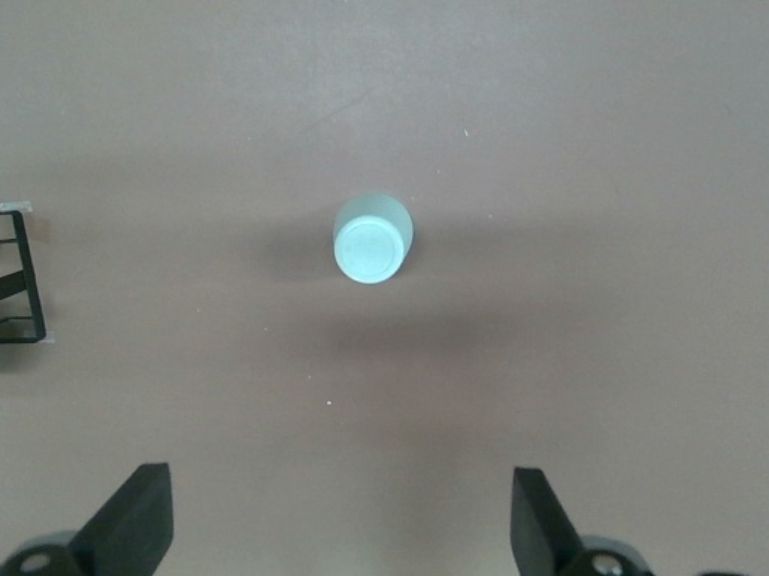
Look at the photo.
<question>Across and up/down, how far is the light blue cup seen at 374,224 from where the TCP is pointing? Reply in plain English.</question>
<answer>Needs 4 millimeters to the right and 62 millimeters up to point at the light blue cup seen at 374,224.</answer>
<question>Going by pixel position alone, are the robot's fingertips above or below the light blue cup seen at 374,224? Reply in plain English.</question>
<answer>In the shot, the robot's fingertips are below the light blue cup seen at 374,224.</answer>
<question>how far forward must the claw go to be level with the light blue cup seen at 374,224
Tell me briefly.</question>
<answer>304 millimeters in the pointing direction.</answer>
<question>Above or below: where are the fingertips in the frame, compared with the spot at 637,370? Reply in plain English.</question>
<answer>In the frame, the fingertips are below the spot at 637,370.</answer>
